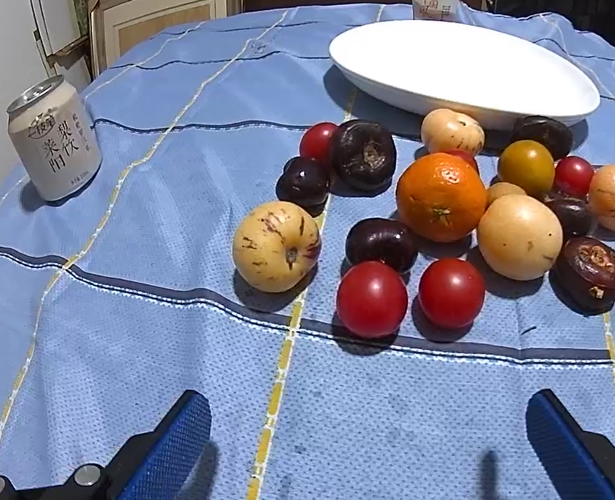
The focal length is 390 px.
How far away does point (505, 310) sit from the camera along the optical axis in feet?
0.540

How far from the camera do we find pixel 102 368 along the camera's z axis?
0.538ft

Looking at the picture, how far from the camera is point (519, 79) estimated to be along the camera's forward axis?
334mm

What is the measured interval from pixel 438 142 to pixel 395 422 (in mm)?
164

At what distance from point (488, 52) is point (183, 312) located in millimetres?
418

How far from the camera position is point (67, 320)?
18.4 cm

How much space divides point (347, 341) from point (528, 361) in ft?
0.270

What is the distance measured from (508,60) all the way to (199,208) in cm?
37.0

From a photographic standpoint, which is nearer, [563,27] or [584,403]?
[584,403]

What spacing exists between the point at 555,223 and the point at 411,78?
0.234m

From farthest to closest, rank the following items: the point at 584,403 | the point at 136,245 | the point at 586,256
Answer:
the point at 136,245 > the point at 586,256 > the point at 584,403

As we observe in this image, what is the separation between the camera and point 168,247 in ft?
0.706

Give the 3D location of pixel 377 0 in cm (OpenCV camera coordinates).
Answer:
(20.4, -87.4, 112.3)

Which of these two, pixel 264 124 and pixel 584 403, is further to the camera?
pixel 264 124

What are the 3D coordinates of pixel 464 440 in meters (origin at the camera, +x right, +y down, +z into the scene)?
(0.059, 0.073, 0.126)

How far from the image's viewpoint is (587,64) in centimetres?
40.3

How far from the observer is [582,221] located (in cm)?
16.7

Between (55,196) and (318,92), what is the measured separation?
0.793ft

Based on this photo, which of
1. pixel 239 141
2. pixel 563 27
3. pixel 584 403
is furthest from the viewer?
pixel 563 27

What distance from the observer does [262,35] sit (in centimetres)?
49.6

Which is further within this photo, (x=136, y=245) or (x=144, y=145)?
(x=144, y=145)

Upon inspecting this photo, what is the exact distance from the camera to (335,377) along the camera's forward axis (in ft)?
0.498

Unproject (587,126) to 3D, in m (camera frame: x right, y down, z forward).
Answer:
(0.256, -0.126, 0.280)
